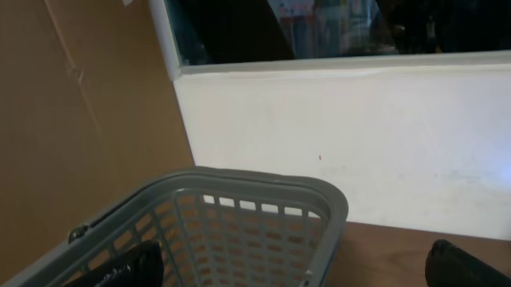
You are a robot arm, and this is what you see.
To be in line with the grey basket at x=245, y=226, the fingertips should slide 7 centimetres left.
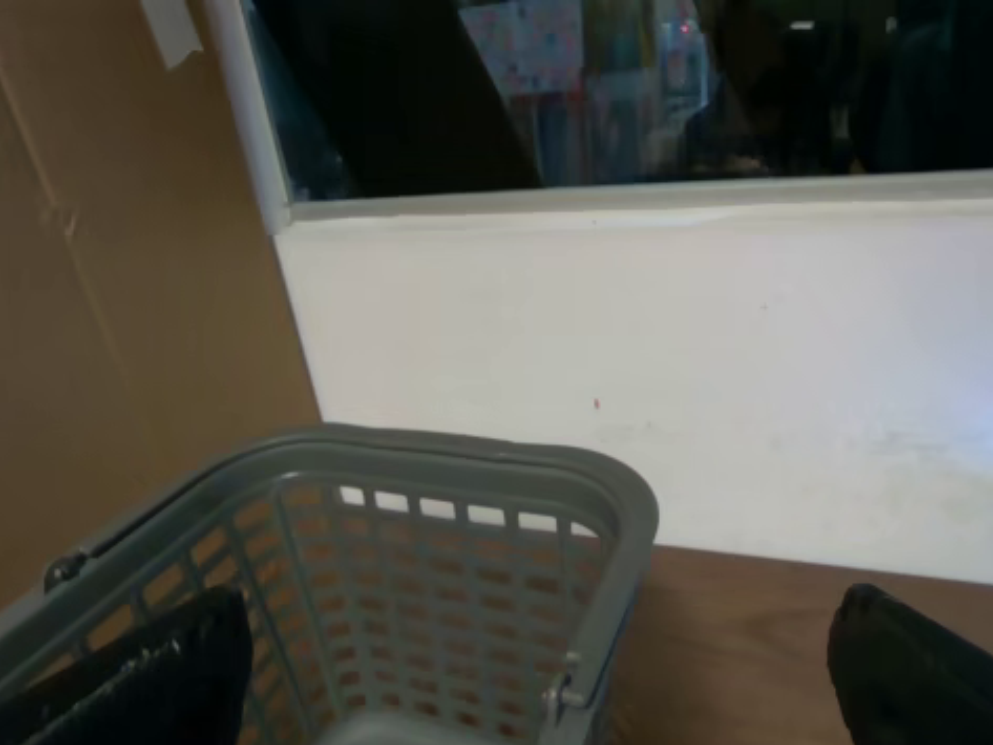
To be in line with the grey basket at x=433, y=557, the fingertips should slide 7 centimetres left.
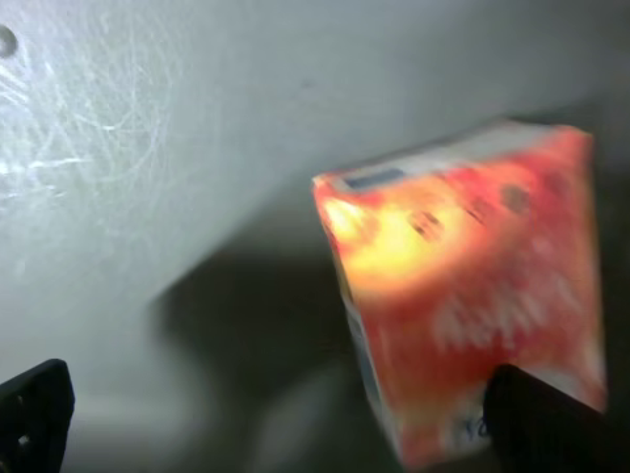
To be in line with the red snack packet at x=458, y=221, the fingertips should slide 3 centimetres right.
